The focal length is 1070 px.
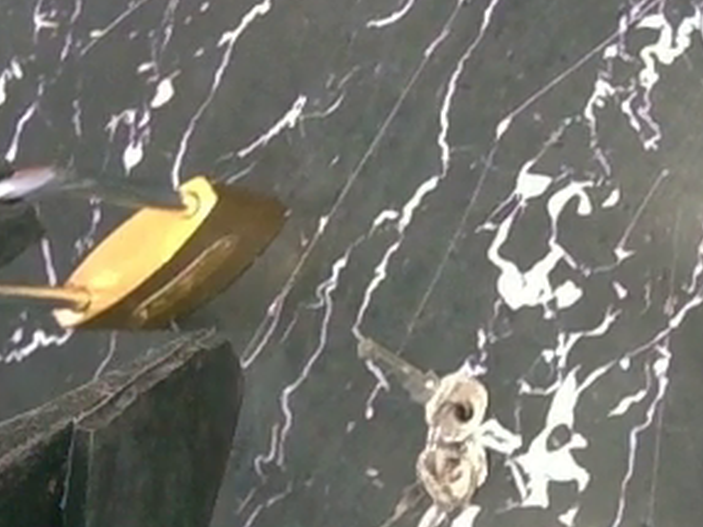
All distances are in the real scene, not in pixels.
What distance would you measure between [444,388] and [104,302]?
0.097 metres

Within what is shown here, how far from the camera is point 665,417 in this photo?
0.294m

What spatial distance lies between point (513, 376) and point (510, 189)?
55 millimetres

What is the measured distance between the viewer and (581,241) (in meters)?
0.305

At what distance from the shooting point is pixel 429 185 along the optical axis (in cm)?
32.3

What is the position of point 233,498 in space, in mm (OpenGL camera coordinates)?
(-34, -72, -343)

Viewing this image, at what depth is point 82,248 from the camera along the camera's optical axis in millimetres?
366

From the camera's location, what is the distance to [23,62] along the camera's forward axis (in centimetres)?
37.8

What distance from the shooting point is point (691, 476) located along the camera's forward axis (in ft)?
0.951

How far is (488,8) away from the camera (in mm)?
319

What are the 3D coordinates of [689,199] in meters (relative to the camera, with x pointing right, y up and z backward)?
(0.097, 0.018, -0.293)

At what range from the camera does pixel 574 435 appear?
0.995 feet

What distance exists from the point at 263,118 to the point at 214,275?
53mm

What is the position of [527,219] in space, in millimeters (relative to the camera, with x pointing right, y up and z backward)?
(52, 13, -311)

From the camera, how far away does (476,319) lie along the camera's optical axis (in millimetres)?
316

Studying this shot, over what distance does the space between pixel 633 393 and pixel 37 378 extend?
192 millimetres

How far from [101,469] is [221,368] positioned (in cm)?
4.1

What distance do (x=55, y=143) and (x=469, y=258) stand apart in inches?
5.71
